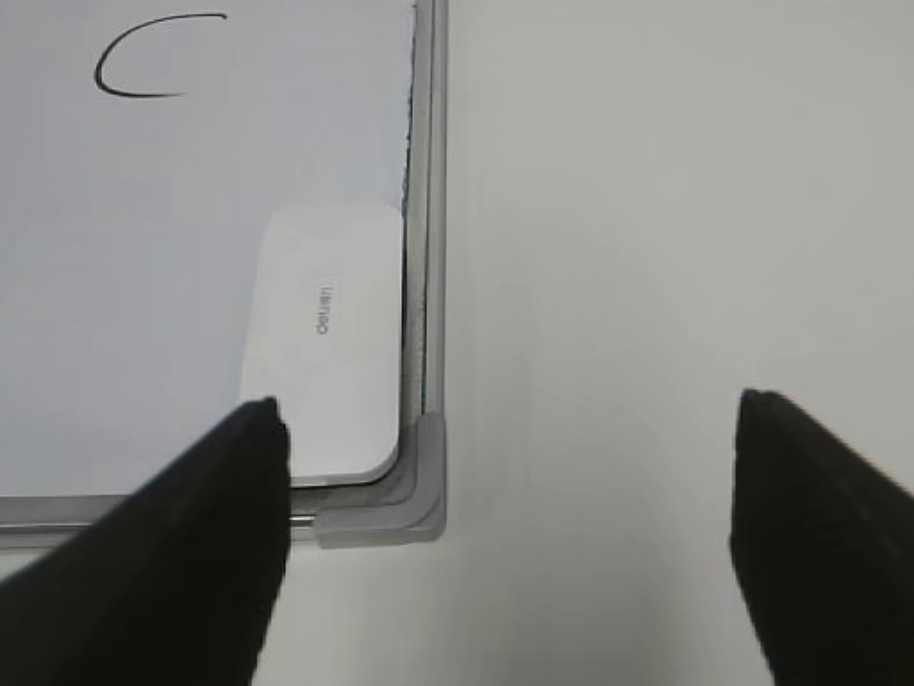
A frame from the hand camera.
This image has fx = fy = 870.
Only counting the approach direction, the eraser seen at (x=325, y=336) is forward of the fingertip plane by 22 cm.
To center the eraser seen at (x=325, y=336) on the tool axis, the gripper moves 7 cm to the left and 10 cm down.
